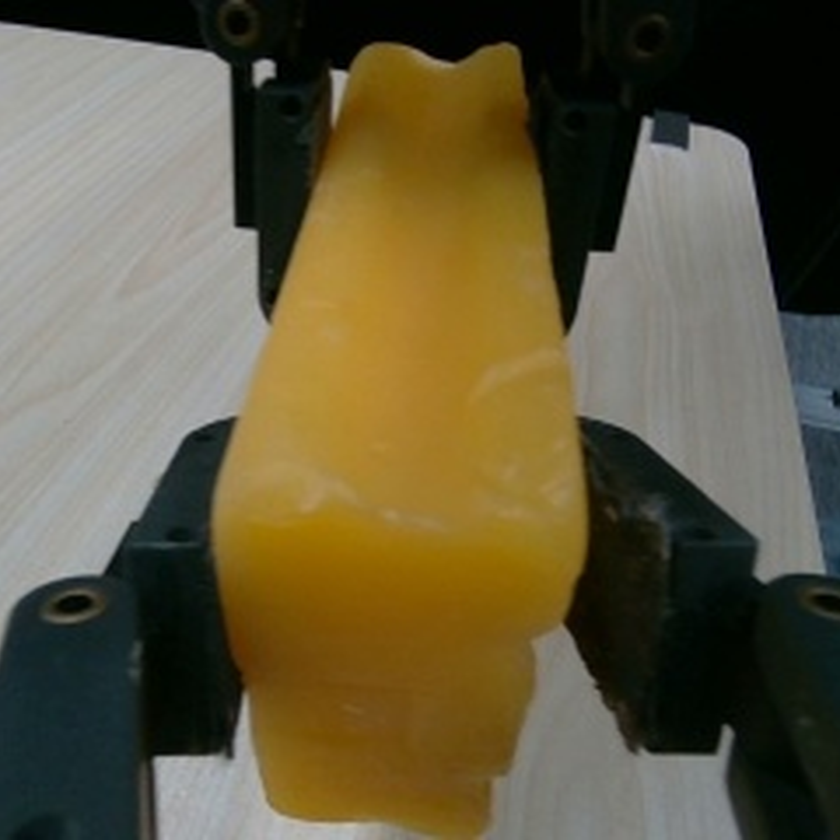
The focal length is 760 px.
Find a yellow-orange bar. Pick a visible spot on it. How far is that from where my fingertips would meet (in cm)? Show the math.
Where the fingertips would meet: pixel (407, 470), depth ≈ 11.4 cm
Yellow-orange bar: pixel (400, 495), depth ≈ 6.5 cm
Ahead = object depth - fingertip depth = 6.5 - 11.4 = -4.9 cm
Right of the fingertips ≈ -0.5 cm
Down from the fingertips ≈ -0.1 cm
Total distance = sqrt(ahead^2 + right^2 + down^2) = sqrt((-4.9)^2 + (-0.5)^2 + (-0.1)^2) = 4.9 cm
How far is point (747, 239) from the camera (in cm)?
35.6
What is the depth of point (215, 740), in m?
0.07
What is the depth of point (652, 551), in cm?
7.3
